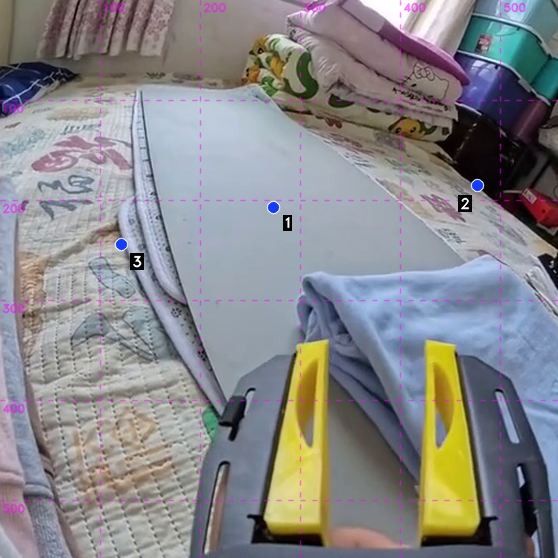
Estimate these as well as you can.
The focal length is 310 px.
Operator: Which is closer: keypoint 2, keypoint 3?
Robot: keypoint 3
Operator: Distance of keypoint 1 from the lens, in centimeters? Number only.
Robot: 46.9
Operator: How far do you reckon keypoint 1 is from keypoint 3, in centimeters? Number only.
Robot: 21.6
